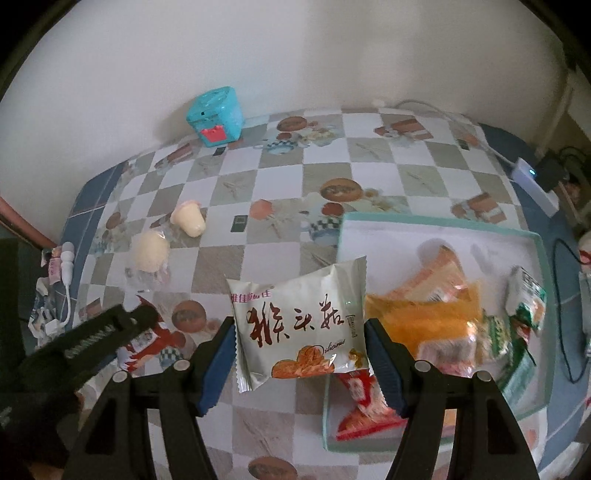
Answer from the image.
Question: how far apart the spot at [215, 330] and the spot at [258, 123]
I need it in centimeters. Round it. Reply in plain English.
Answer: The distance of the spot at [215, 330] from the spot at [258, 123] is about 35cm.

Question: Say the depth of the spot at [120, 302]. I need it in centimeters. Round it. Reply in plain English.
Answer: The spot at [120, 302] lies at roughly 26cm from the camera.

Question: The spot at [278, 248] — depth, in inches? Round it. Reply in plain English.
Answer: The spot at [278, 248] sits 10in from the camera.

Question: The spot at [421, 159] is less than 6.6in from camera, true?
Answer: no

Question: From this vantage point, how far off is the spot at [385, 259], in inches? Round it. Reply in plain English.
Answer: From the viewpoint of this photo, the spot at [385, 259] is 9in away.

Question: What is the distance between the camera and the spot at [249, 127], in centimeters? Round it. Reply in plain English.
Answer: From the viewpoint of this photo, the spot at [249, 127] is 36cm away.

